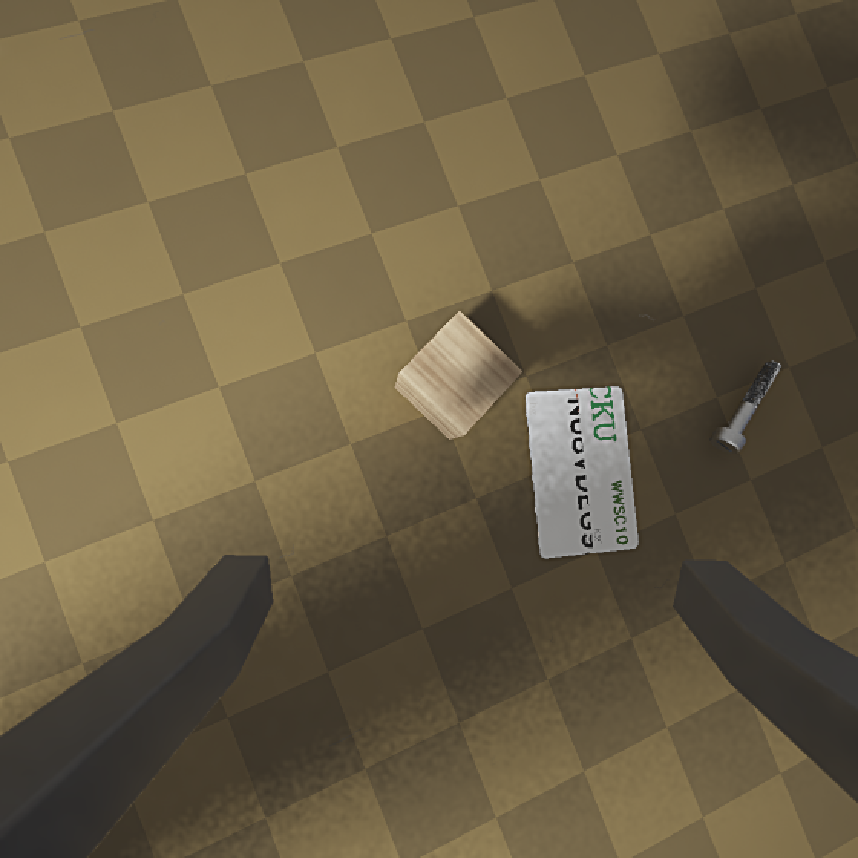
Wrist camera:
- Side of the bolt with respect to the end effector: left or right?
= right
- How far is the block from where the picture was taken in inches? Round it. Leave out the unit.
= 8
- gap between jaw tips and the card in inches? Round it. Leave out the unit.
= 7
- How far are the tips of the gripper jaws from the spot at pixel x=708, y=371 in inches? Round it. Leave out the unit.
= 9
